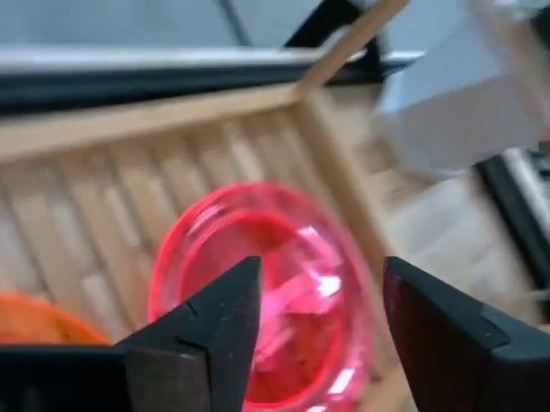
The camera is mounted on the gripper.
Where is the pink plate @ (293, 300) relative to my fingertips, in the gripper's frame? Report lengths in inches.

left: 0.4 / down: 3.5 / forward: 4.7

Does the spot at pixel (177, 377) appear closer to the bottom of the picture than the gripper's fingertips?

Yes.

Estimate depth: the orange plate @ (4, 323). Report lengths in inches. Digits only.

6.1

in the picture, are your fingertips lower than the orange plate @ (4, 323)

No.

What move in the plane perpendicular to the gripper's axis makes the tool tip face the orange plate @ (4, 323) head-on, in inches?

left: 5.2 / down: 1.7

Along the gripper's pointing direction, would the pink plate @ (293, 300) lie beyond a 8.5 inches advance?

No.

